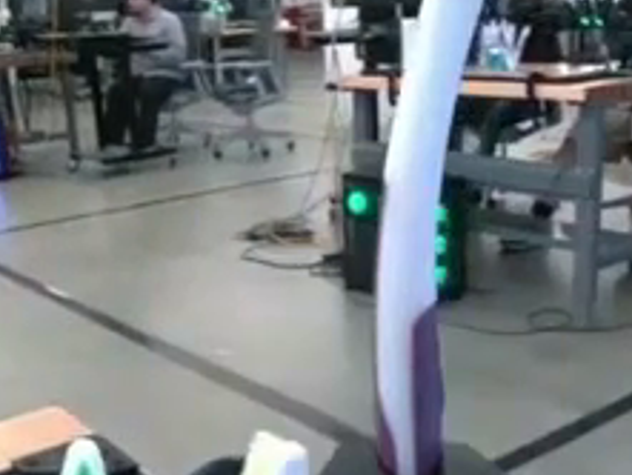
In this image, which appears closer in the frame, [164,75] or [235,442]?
[235,442]

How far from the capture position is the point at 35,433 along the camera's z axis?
2.146 feet

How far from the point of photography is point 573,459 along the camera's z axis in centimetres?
228.8

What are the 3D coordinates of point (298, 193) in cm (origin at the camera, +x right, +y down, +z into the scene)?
(-9.5, -24.0, 528.2)

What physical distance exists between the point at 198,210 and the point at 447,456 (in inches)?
199.11

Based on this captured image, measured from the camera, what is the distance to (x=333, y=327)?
3.252 m

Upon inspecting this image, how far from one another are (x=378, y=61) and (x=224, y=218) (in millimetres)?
1482

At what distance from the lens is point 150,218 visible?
4.952 m

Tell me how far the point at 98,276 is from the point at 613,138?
2.172 m

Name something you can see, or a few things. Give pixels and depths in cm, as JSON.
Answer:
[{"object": "held toothbrush", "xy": [418, 250], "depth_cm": 10.1}]

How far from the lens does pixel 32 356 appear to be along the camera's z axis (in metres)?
3.113

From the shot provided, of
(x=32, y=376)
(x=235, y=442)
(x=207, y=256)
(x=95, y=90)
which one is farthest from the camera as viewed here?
(x=95, y=90)

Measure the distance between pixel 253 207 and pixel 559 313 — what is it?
2.165 meters

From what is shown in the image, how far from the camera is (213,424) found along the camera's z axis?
2545 millimetres

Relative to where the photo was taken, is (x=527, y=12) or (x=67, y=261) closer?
(x=527, y=12)

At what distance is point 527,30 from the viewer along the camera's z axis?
3577 mm

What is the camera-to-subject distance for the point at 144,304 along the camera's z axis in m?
3.573

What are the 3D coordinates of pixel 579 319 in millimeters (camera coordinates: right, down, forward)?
(915, 286, 3199)
